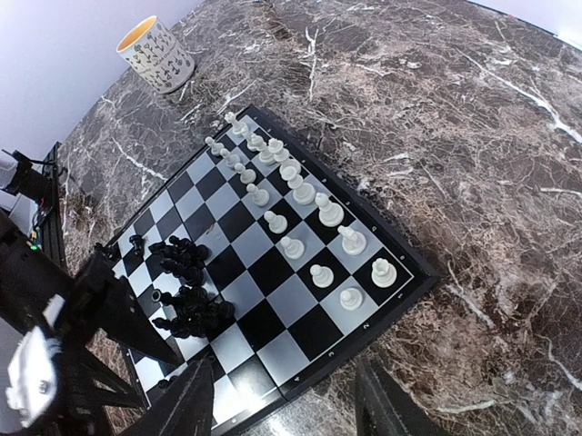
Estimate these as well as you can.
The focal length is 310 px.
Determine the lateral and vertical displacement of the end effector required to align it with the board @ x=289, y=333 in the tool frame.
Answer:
Move 4 mm to the right and 86 mm down.
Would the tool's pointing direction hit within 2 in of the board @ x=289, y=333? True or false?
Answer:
False
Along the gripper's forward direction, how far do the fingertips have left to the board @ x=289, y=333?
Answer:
Roughly 102 mm ahead of the tips.
